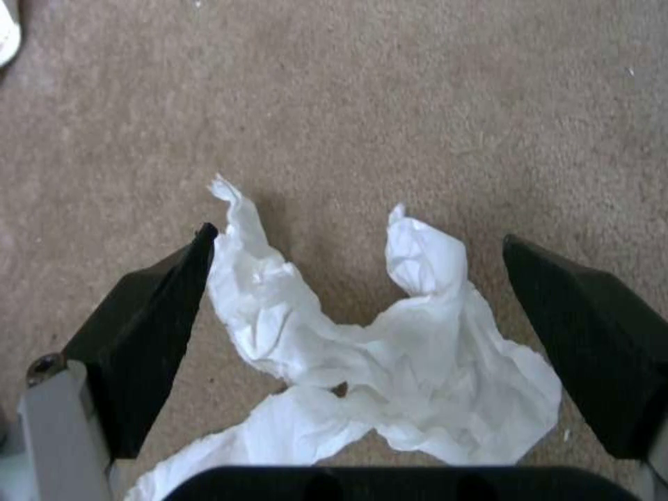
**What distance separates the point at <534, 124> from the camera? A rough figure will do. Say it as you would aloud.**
eighteen centimetres

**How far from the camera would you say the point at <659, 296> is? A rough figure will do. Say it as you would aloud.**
fifteen centimetres

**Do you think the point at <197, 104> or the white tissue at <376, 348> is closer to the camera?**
the white tissue at <376, 348>

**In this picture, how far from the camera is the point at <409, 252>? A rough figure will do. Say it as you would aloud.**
fifteen centimetres

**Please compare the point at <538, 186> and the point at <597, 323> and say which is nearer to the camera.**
the point at <597, 323>

